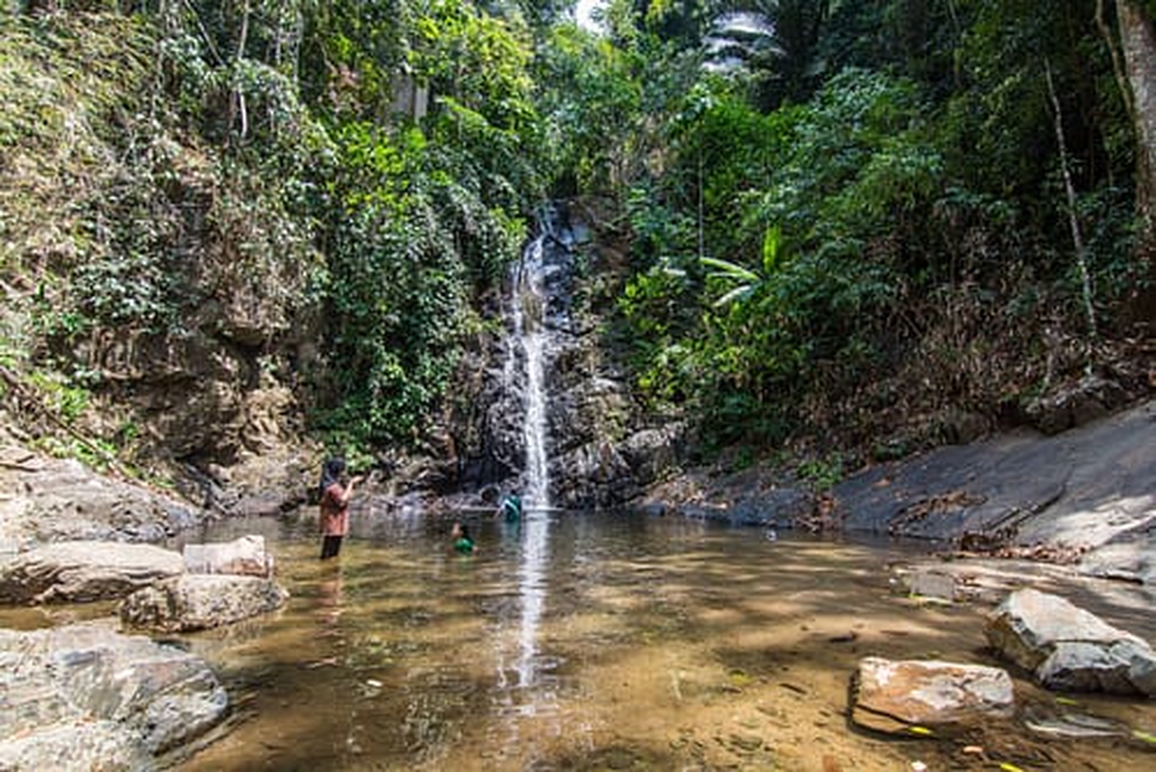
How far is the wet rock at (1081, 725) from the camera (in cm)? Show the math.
Opposite edges: (1024, 724), (1122, 727)
Real size ≈ 33.1 cm
Size in the image = √((1122 − 1024)² + (727 − 724)²) = 98 px
Focal length ≈ 640 px
Depth = focal length × real size / size in the image = 640 × 33.1 / 98 = 216.2 cm
